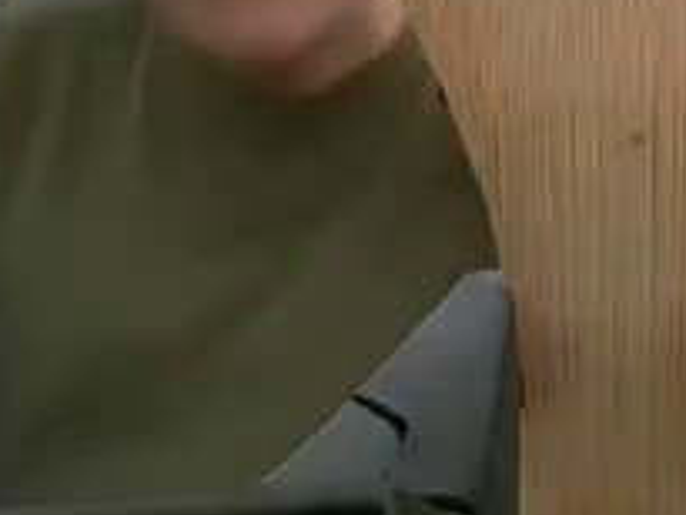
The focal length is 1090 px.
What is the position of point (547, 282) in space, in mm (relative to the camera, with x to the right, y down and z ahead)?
(19, 2, 100)

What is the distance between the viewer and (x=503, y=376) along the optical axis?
0.09 m

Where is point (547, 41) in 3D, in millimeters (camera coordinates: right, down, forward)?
(18, -19, 92)

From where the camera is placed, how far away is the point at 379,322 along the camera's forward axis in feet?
1.99

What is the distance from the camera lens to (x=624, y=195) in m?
0.10

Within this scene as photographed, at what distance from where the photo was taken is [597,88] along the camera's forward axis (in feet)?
0.30

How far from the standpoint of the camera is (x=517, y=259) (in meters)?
0.10

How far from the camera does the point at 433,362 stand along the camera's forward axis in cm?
8.5

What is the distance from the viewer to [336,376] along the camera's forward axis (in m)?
0.60

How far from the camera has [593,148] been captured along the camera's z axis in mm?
95

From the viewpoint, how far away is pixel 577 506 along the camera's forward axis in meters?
0.11

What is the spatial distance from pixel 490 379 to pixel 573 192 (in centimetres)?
2.3

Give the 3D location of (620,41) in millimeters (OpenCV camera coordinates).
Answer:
(24, -19, 91)
